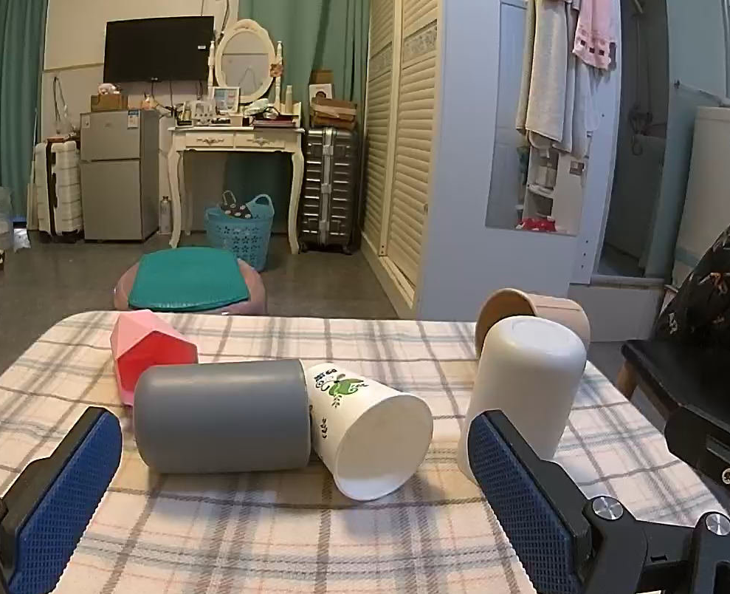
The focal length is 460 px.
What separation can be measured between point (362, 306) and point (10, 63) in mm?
3088

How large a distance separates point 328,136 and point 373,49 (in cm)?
65.7

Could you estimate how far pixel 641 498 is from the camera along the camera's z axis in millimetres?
263

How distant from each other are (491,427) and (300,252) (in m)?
2.543

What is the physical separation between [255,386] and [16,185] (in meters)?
3.496

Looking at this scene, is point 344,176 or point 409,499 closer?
point 409,499

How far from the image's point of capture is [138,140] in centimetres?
228.9

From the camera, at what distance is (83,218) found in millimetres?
2382

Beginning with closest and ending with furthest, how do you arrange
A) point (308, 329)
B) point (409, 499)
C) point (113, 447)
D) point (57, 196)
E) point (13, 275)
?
1. point (113, 447)
2. point (409, 499)
3. point (308, 329)
4. point (13, 275)
5. point (57, 196)

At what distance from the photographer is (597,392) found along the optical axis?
0.403m

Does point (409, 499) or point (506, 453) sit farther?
point (409, 499)

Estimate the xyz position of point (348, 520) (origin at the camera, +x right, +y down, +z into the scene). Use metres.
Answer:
(-0.006, 0.131, 0.246)

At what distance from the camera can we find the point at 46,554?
2.27 inches

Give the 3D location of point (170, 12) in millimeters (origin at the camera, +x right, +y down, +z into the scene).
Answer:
(-1181, -1846, 2317)

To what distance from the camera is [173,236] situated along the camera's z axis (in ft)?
8.087

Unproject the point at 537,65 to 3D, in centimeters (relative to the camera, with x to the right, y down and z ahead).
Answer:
(59.5, -74.3, 128.1)

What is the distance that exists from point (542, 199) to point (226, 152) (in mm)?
1900

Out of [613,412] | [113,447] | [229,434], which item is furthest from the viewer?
[613,412]

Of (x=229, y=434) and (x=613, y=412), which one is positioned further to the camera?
(x=613, y=412)

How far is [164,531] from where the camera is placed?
0.699 feet

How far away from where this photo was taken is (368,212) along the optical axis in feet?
8.544

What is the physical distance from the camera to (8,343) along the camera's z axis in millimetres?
1232

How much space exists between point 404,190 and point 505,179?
50.1 centimetres
